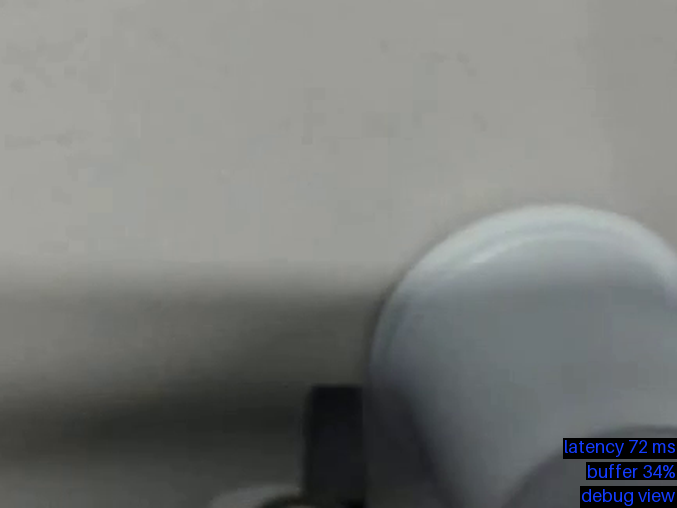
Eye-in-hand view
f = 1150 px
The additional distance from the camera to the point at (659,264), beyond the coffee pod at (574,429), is 0.035m.
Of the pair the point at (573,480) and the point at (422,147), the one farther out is the point at (422,147).
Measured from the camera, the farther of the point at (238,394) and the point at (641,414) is the point at (238,394).
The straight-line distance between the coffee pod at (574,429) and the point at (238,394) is 0.055m.
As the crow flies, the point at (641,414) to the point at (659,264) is 0.041m.
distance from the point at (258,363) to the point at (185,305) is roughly 0.015m
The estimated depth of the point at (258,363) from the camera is 0.169m.
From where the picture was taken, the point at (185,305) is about 0.162m away.
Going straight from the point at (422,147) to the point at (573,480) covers 0.050m.
